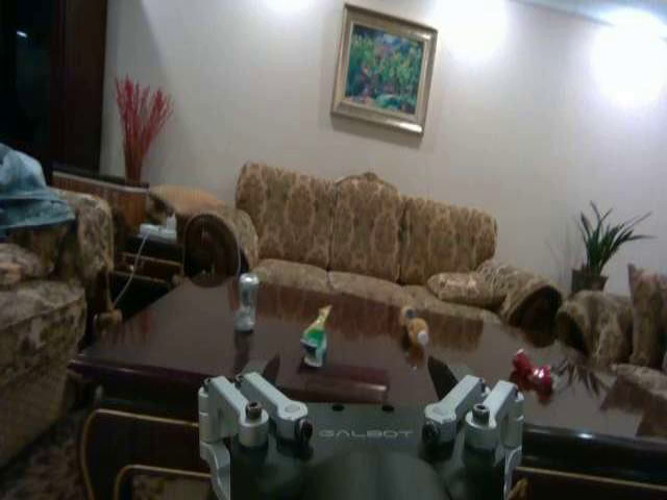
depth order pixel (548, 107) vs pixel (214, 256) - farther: Pixel (548, 107).
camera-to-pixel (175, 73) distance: 2.73 meters.
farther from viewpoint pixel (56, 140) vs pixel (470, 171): Pixel (470, 171).
